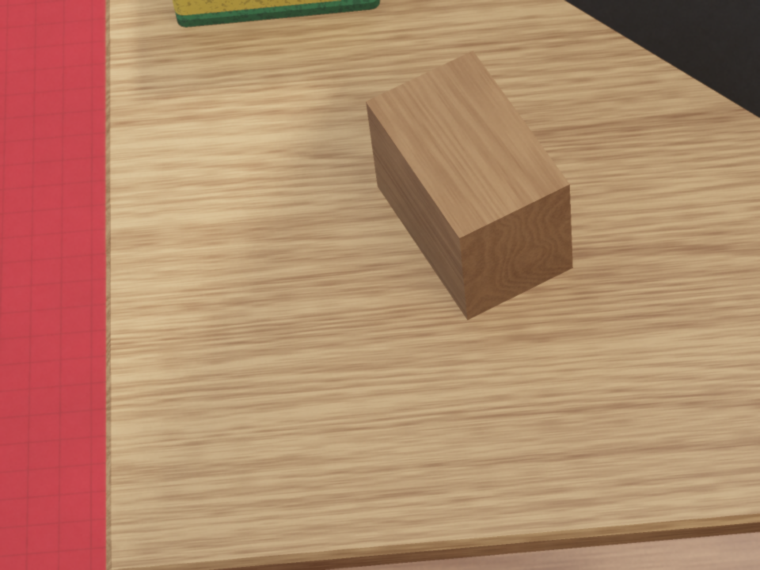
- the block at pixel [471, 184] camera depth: 35.1 inches.
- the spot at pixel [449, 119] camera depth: 35.7 inches.
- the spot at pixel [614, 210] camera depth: 37.0 inches.
